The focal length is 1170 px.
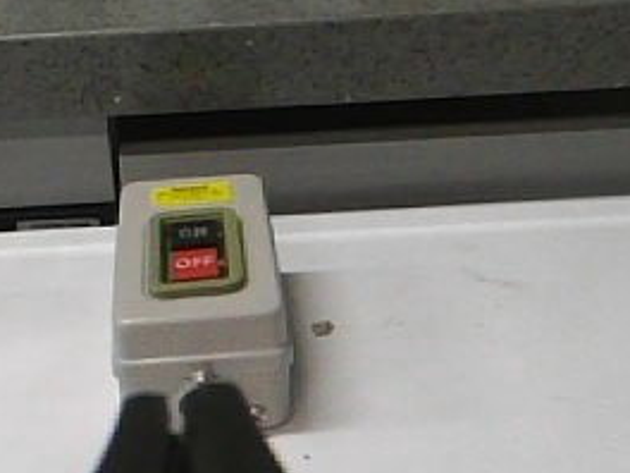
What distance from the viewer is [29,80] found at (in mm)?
487

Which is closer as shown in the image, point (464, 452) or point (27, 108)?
point (464, 452)

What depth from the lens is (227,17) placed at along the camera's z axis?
1.616 ft

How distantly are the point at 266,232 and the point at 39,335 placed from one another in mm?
106

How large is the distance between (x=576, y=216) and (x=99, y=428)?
0.241m

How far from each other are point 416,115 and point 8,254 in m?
0.192

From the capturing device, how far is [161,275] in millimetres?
395

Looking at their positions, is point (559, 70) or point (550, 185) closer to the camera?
point (559, 70)

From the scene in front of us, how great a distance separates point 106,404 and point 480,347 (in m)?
0.139

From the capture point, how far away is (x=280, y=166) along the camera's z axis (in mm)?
537

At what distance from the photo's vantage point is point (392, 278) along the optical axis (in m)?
0.492

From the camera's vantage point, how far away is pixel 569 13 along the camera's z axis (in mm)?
495

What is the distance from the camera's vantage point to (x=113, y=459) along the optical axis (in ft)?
0.316

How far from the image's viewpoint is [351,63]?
498 millimetres

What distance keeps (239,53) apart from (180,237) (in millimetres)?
109

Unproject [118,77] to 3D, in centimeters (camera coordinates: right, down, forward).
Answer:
(-8.3, -6.7, 49.1)

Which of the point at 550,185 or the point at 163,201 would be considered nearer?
the point at 163,201

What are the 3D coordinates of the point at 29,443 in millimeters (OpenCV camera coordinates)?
(-98, 71, 402)

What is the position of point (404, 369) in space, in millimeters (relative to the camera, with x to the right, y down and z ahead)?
(32, 48, 438)

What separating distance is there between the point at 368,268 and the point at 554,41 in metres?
0.122

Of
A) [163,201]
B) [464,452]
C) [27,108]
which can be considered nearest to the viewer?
[464,452]

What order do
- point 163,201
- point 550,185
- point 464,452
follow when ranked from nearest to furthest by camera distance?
point 464,452, point 163,201, point 550,185

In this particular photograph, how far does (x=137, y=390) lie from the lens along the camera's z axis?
38.9 centimetres
